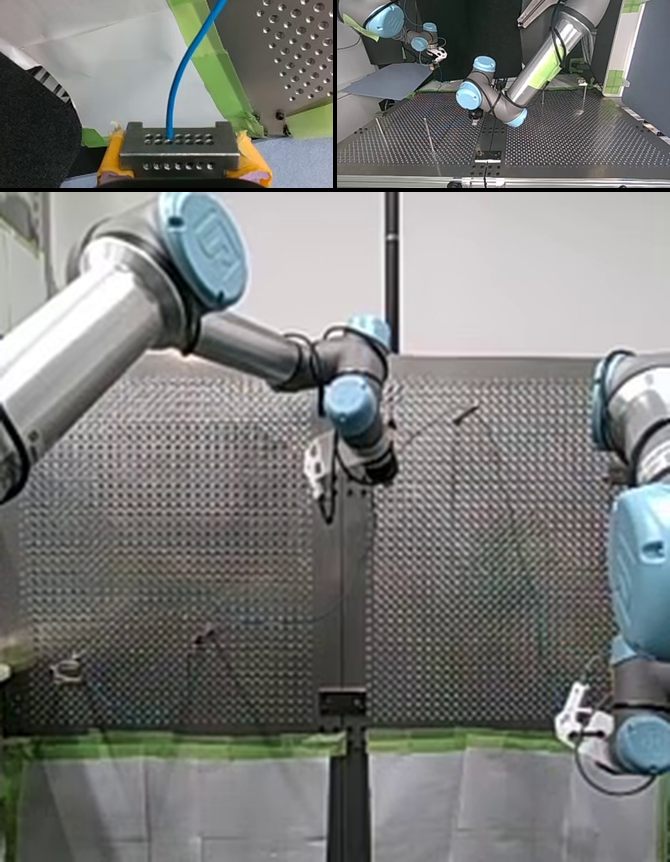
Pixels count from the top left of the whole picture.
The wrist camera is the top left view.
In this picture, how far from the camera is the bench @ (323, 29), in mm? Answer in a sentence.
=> From where the picture was taken, the bench @ (323, 29) is about 308 mm away.
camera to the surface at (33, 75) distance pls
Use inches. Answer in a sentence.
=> The camera is separated from the surface at (33, 75) by 21.4 in.
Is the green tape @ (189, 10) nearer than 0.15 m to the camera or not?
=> nope
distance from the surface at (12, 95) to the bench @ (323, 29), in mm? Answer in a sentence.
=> The distance of the surface at (12, 95) from the bench @ (323, 29) is about 437 mm.
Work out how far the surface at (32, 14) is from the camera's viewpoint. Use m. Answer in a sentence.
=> The surface at (32, 14) lies at roughly 0.430 m from the camera.
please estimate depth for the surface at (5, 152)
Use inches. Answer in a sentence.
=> The surface at (5, 152) lies at roughly 18.8 in from the camera.
